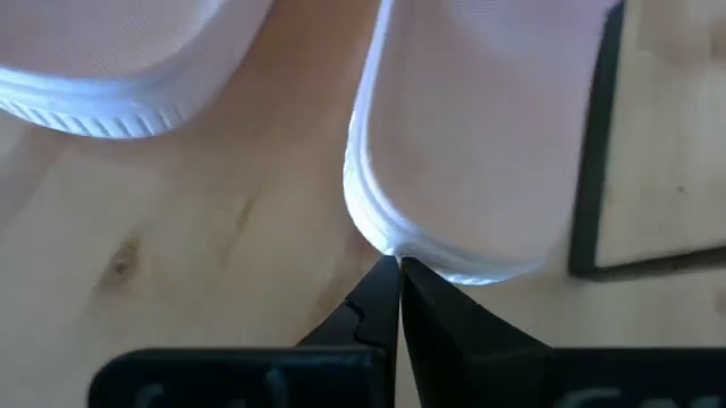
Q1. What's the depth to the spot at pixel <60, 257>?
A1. 11.1 cm.

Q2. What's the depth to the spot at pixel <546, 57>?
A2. 13.1 cm.

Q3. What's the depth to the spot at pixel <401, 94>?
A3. 11.6 cm.

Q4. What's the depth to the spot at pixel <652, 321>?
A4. 14.2 cm.

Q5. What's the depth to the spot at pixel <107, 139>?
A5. 12.4 cm.

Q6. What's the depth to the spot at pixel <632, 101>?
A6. 17.4 cm.

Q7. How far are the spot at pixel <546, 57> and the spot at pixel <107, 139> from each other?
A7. 15.6 cm.

